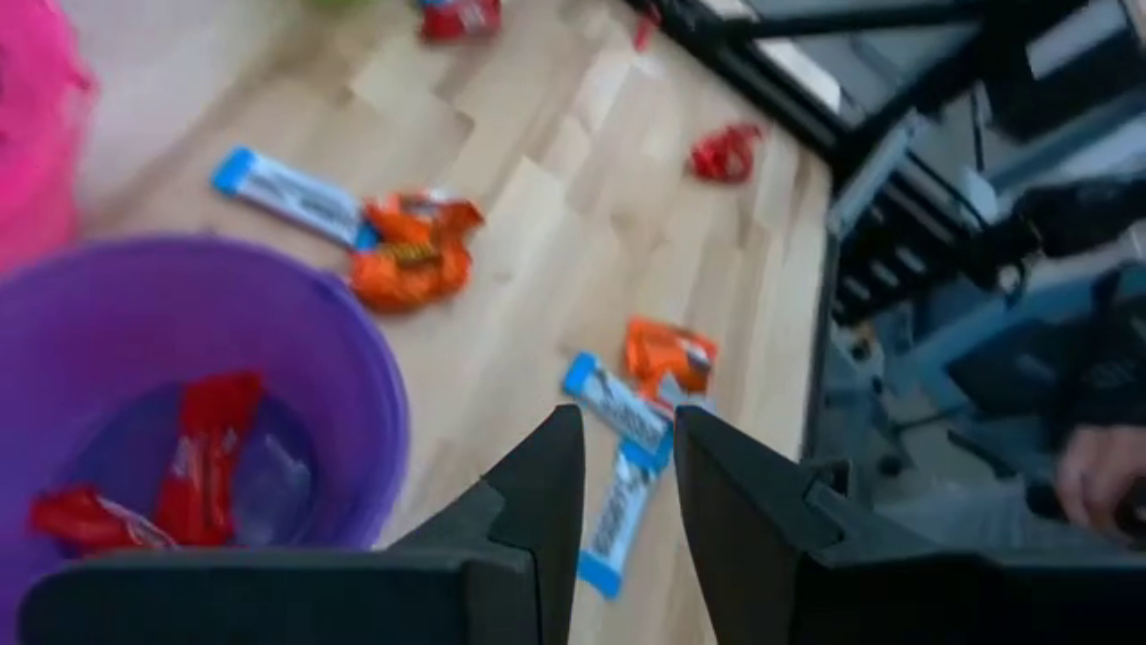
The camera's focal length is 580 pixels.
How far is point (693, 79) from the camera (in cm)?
62.9
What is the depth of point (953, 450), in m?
1.946
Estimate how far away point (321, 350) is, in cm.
25.7
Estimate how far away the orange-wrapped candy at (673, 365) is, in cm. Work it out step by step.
Real size ≈ 6.8 cm
Opposite edges: (625, 353), (708, 374)
Apparent size = √((708 - 625)² + (374 - 353)²) = 86 px
Depth = focal length · real size / apparent size = 580 · 6.8 / 86 = 45.9 cm
